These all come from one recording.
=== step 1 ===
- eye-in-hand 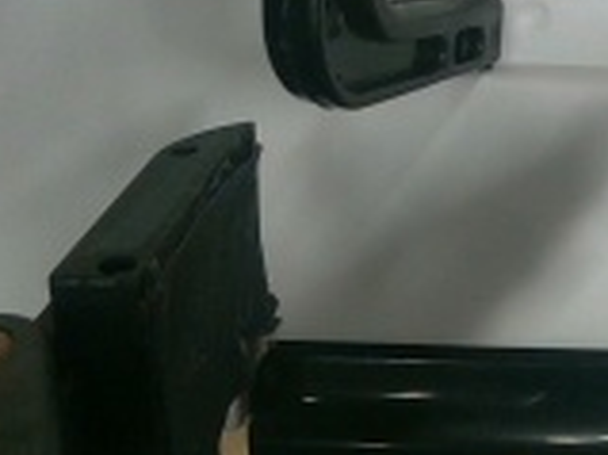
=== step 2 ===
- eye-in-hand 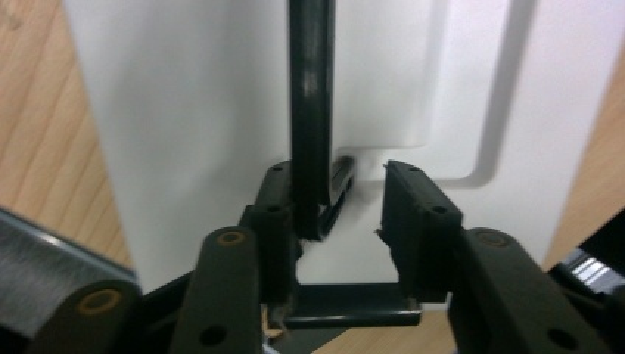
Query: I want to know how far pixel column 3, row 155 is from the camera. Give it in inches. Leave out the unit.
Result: 5.4
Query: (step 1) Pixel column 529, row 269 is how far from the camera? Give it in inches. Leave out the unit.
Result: 5.1
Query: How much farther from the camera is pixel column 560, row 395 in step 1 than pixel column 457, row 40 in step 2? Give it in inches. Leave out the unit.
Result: 1.0
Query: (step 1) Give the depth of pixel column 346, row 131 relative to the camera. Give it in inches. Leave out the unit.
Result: 4.9
